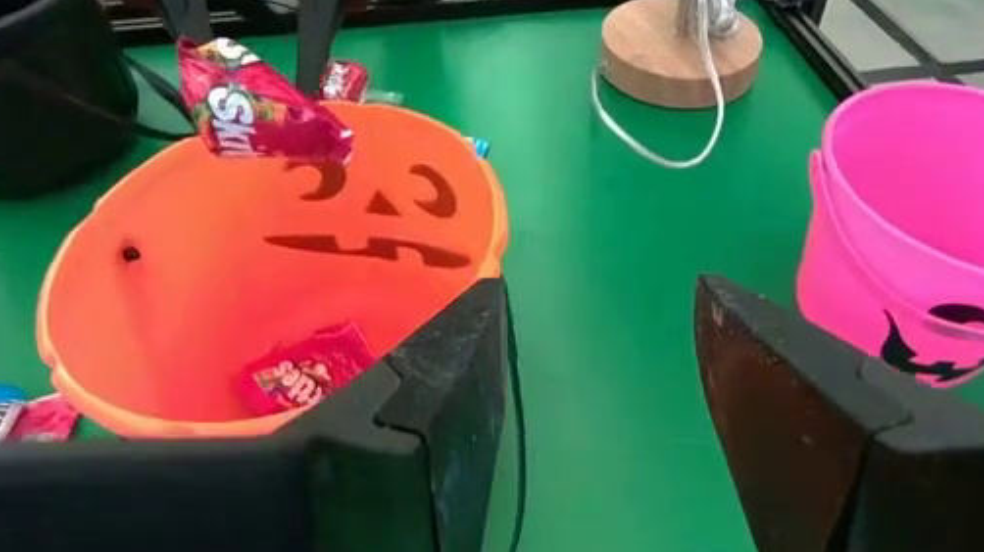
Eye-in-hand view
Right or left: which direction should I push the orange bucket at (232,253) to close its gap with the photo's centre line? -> right
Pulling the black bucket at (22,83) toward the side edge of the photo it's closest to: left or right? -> left
